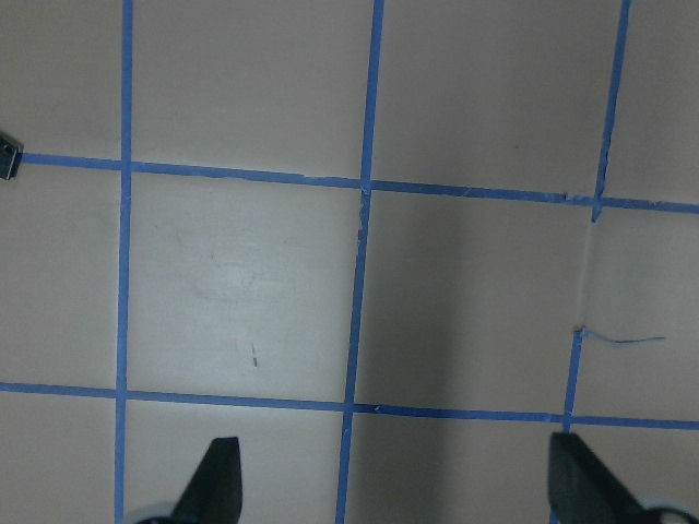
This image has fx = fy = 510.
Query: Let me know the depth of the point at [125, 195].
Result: Around 50.8 cm.
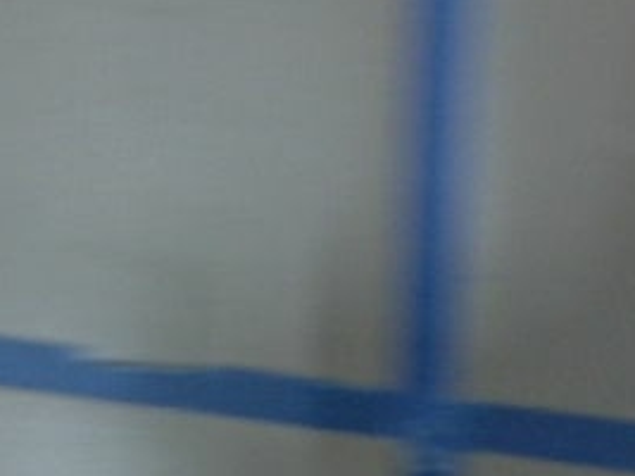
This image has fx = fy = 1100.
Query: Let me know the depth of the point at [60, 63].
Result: Around 19.5 cm.
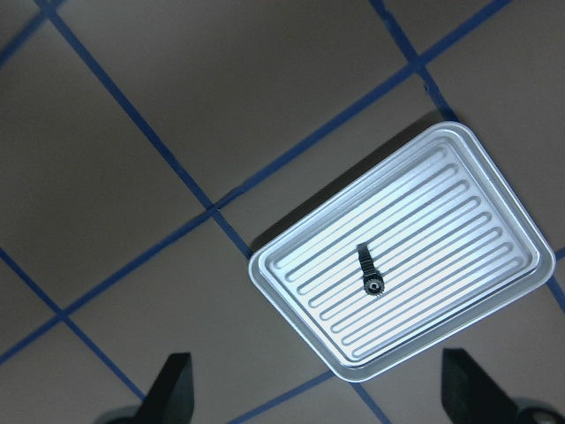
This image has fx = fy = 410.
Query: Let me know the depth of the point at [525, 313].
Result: Around 42.1 cm.
